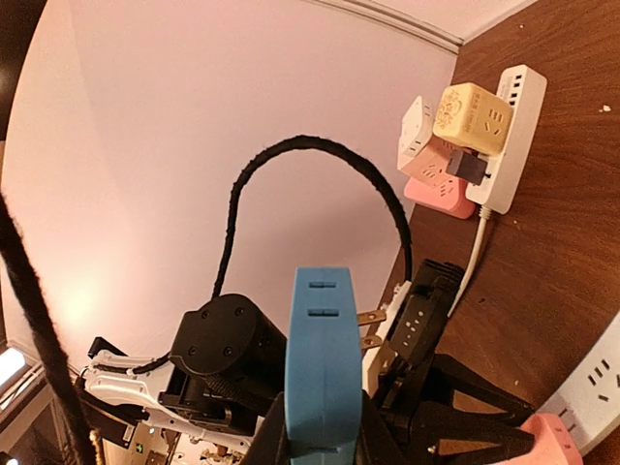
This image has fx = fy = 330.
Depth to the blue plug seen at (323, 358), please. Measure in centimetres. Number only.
6.5
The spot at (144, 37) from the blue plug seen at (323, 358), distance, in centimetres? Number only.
69.7
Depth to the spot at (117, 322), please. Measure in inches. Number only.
24.7
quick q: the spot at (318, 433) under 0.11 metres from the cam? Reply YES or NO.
YES
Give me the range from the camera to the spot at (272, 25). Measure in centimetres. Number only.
53.4
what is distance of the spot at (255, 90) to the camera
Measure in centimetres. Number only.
55.7
